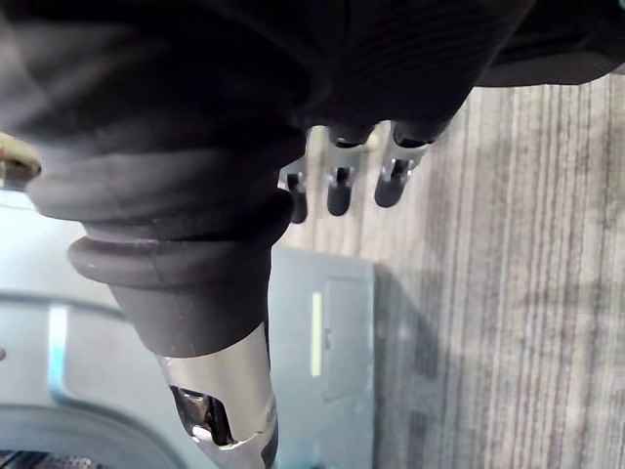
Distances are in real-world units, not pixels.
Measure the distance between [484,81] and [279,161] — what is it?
9.5cm

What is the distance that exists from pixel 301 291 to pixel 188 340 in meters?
0.29

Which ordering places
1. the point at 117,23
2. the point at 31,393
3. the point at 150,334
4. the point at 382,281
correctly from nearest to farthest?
the point at 117,23 < the point at 150,334 < the point at 31,393 < the point at 382,281

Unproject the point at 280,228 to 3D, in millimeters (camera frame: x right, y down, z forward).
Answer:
(-6, -4, 68)

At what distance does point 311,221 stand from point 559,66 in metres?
0.48

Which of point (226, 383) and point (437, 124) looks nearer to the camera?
point (226, 383)

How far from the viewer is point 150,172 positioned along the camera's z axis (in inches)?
1.89

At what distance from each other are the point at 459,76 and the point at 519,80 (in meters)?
0.06

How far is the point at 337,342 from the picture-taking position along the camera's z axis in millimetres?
398

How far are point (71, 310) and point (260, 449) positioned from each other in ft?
0.62

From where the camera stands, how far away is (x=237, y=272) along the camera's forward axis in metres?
0.06

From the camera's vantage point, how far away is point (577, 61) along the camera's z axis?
0.304 ft

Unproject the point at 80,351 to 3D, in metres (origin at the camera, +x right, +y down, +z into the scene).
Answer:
(-0.155, 0.072, 0.202)

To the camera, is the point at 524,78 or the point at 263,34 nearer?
the point at 263,34

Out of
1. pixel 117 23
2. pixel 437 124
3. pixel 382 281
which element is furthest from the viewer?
pixel 382 281

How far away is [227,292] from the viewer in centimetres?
6.3

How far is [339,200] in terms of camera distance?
0.593 feet

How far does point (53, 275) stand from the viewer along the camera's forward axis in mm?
192

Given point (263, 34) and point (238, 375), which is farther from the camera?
point (238, 375)

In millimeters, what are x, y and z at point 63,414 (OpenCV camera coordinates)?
(-162, 112, 195)

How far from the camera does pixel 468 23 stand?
2.18 inches

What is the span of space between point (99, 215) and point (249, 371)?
4.8 centimetres

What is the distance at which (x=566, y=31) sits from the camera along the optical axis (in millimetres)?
81
